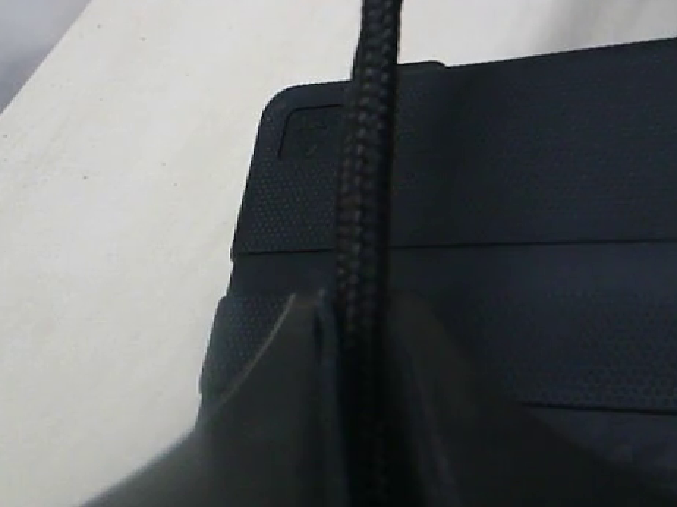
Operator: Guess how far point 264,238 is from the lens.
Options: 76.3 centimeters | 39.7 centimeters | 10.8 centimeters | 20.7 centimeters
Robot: 20.7 centimeters
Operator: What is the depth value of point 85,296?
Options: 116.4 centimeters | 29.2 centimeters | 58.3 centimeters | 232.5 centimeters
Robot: 29.2 centimeters
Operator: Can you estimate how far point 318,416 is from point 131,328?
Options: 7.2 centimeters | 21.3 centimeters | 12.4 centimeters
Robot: 21.3 centimeters
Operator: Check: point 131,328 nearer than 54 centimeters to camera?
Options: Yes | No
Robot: Yes
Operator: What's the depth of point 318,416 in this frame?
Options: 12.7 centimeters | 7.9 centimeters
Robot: 7.9 centimeters
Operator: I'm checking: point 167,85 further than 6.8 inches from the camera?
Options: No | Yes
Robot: Yes
